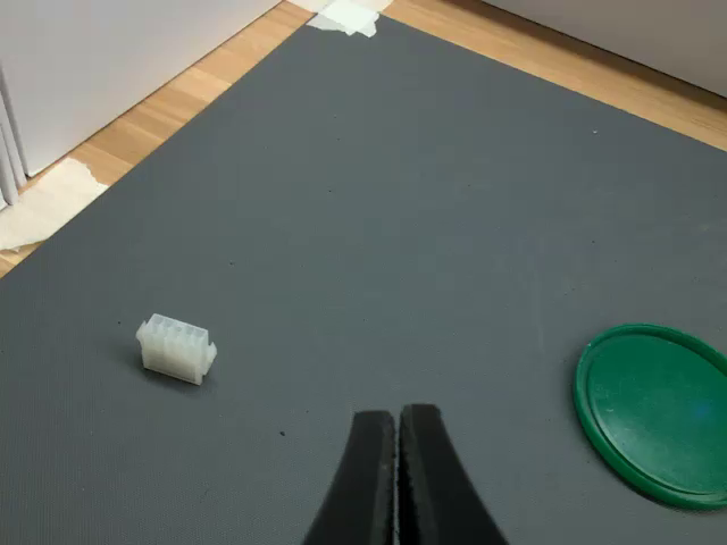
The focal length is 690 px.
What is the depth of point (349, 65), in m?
0.443
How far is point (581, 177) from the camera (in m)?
0.399
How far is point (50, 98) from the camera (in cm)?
33.4
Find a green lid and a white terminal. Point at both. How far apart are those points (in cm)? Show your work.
Green lid: pixel (656, 411), depth: about 30.0 cm
White terminal: pixel (176, 350), depth: about 26.5 cm
Gap in the image plane: about 20.0 cm
Depth gap = 30.0 - 26.5 = 3.5 cm
Distance = sqrt(gap in the image plane^2 + depth gap^2) = sqrt(20.0^2 + 3.5^2) = 20.3 cm
